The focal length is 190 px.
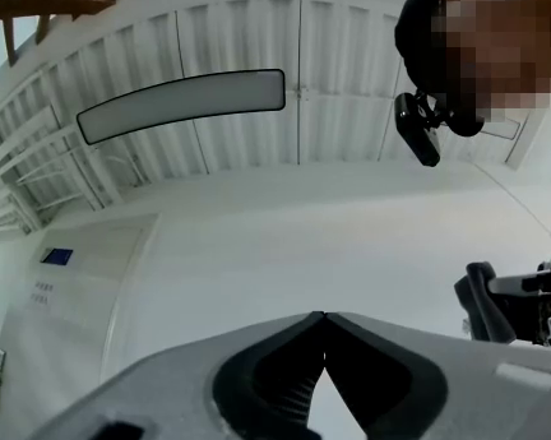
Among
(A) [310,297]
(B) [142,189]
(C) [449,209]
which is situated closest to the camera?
(A) [310,297]

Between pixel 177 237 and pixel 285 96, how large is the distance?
3.119ft

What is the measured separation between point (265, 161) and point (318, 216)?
29.18 inches

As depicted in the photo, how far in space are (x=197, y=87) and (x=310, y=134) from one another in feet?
2.853

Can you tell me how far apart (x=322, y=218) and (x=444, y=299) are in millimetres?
735

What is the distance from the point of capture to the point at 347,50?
3.214ft

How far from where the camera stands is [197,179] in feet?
5.058

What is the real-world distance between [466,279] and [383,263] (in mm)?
614

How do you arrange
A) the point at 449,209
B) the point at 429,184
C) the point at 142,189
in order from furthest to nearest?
the point at 142,189 > the point at 429,184 > the point at 449,209

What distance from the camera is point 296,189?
50.40 inches

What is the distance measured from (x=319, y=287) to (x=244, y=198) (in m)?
0.766

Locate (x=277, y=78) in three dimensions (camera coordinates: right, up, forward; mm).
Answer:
(-20, 693, 832)

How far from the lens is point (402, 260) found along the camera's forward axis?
76.4 centimetres

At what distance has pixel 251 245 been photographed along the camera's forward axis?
96.8cm

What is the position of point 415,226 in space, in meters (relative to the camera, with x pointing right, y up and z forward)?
(0.786, -0.038, 0.906)

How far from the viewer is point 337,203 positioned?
1.132 m

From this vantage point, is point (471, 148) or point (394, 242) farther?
point (471, 148)

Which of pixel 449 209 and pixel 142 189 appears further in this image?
pixel 142 189

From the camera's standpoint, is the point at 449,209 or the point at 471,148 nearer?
the point at 449,209

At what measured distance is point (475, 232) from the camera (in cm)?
78.5

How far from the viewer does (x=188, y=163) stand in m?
1.526

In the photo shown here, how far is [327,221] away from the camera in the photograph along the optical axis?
3.375 ft

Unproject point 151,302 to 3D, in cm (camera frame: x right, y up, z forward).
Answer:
(-56.4, -35.8, 78.3)
